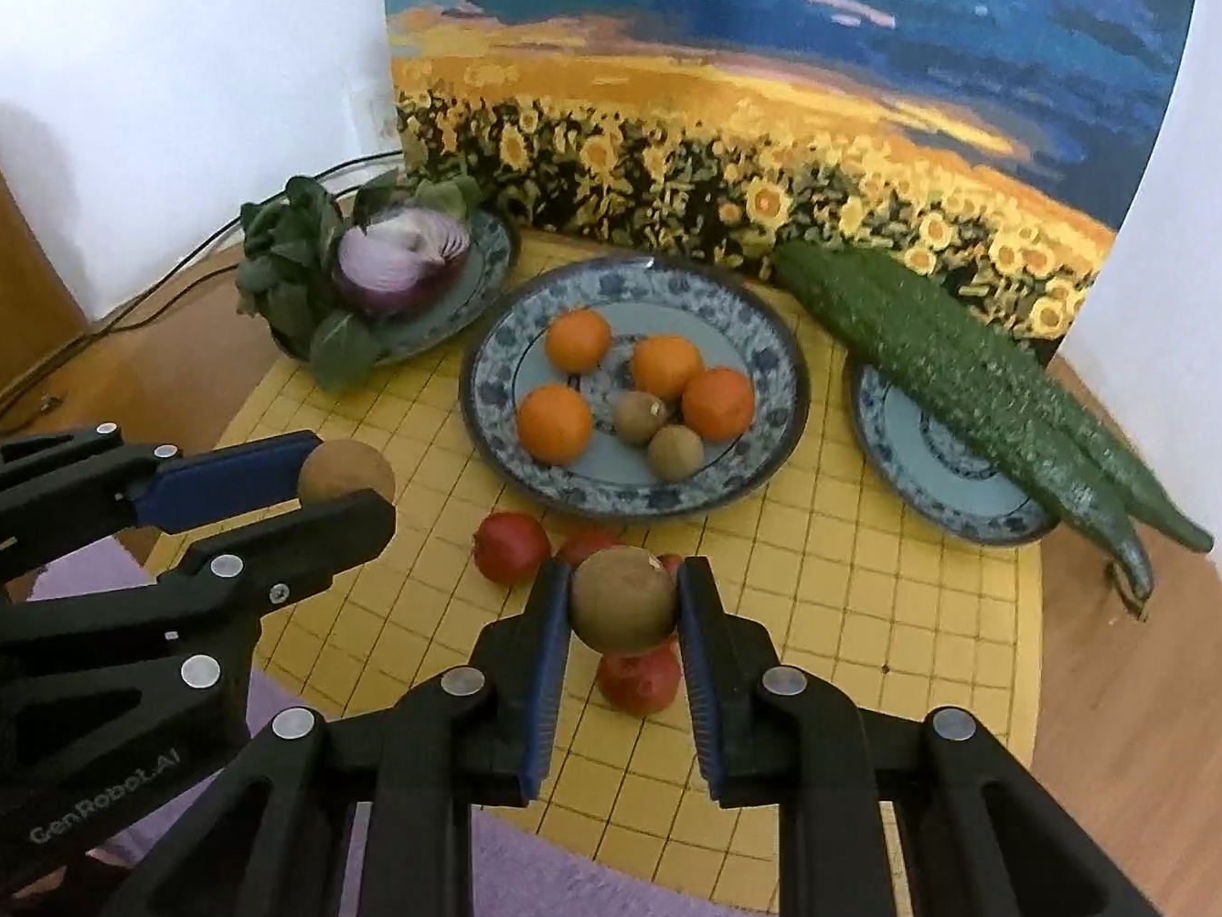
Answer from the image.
The range from the camera to the cucumber at (x=993, y=416) is 9 inches.
The blue patterned plate at (x=649, y=296) is roughly 7 inches across.
The image puts the blue patterned plate at (x=649, y=296) at a depth of 13 inches.
